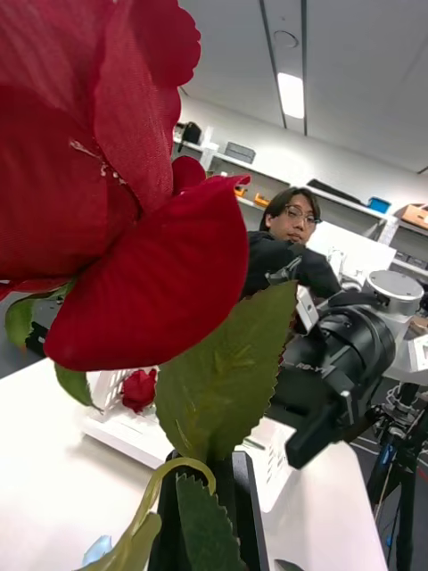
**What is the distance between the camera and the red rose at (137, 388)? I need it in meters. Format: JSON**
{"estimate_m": 0.67}

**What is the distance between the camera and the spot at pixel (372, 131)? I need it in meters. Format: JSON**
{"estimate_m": 4.29}

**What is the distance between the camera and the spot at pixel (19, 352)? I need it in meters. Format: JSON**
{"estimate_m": 2.03}

